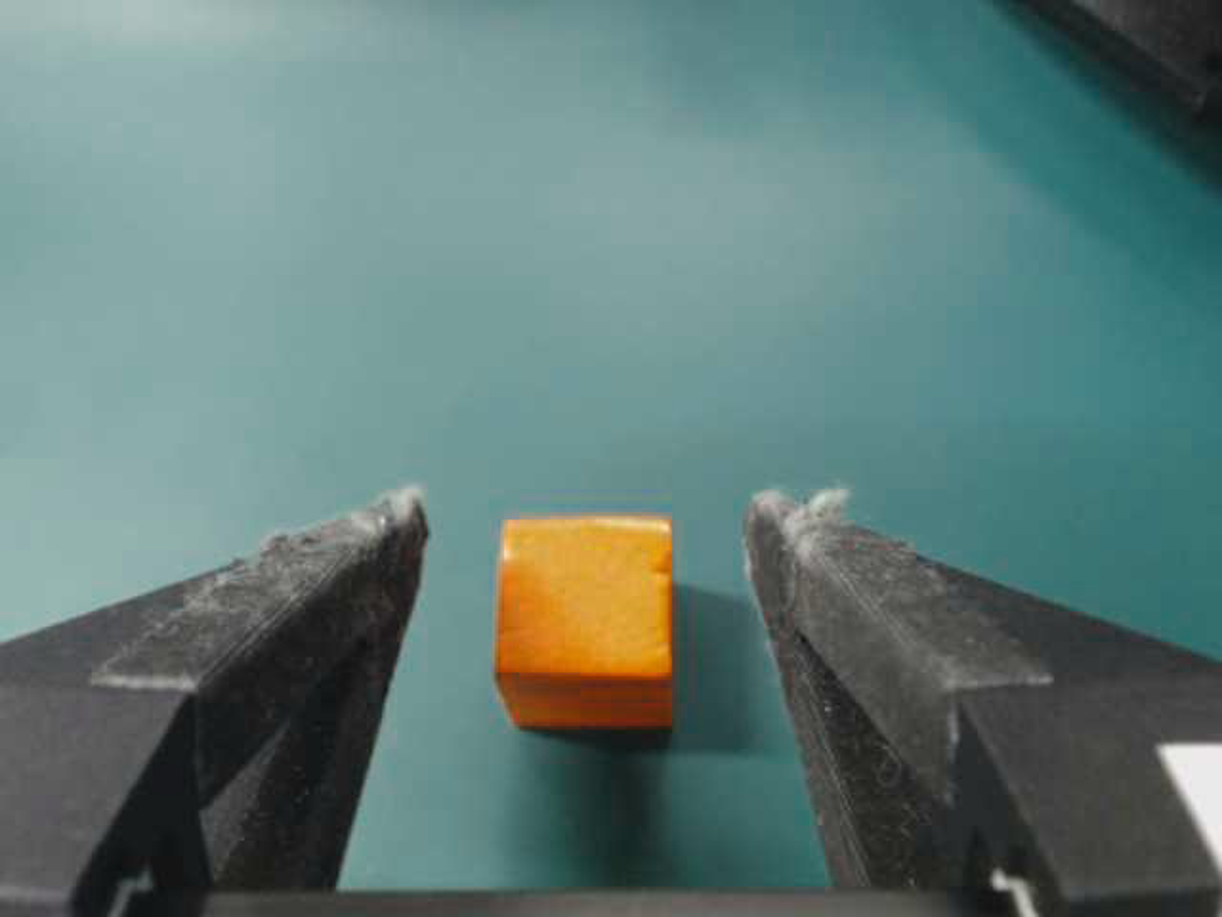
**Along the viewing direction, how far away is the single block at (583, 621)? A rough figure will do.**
Somewhere near 16 centimetres.

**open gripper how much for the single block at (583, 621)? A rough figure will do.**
It measures about 2 centimetres.

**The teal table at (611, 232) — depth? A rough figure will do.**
Roughly 23 centimetres from the viewpoint.

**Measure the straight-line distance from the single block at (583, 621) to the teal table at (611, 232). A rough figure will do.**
Close to 9 centimetres.

